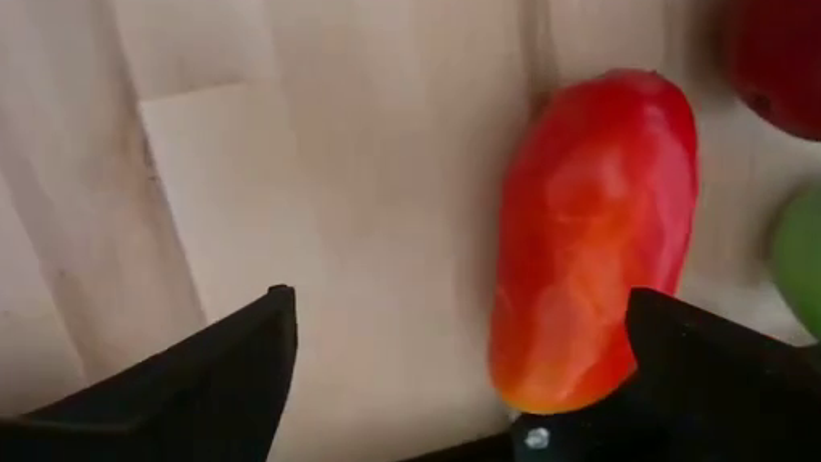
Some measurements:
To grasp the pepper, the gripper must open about 59 mm.
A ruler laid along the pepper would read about 105 mm.
